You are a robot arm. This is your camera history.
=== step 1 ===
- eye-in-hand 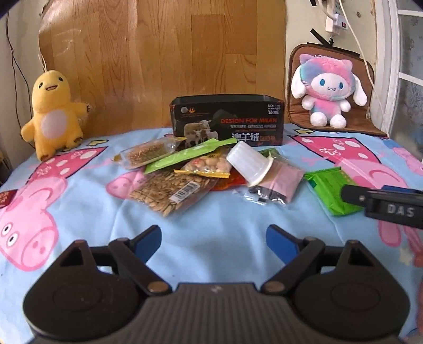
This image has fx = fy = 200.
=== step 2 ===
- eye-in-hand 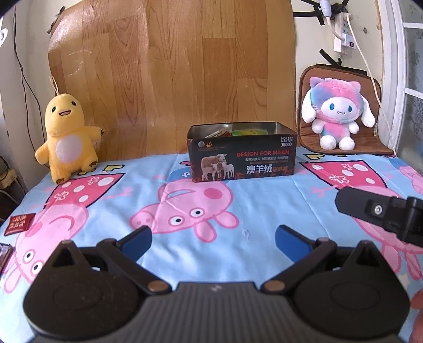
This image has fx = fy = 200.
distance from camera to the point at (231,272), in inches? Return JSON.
{"value_in": 7.7}
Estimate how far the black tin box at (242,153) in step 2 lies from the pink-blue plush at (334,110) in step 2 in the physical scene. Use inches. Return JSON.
{"value_in": 11.6}
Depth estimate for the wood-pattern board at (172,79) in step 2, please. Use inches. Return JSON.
{"value_in": 18.4}
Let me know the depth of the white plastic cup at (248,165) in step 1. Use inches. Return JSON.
{"value_in": 8.8}
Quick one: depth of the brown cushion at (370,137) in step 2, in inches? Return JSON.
{"value_in": 21.3}
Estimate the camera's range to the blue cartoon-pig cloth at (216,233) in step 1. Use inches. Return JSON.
{"value_in": 7.2}
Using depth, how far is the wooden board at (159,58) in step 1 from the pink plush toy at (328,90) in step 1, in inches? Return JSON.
{"value_in": 17.5}
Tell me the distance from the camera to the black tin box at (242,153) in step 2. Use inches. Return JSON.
{"value_in": 13.3}
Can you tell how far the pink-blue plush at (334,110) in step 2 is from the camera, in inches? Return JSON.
{"value_in": 16.1}
